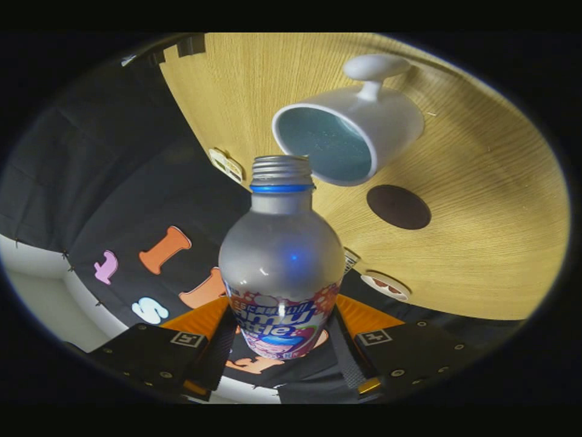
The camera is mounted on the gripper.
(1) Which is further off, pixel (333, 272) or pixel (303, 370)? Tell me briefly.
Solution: When pixel (333, 272) and pixel (303, 370) are compared by camera distance, the farther is pixel (303, 370).
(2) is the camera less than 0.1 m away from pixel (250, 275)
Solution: yes
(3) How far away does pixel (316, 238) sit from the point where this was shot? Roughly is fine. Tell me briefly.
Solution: From the viewpoint of this photo, pixel (316, 238) is 0.09 m away.
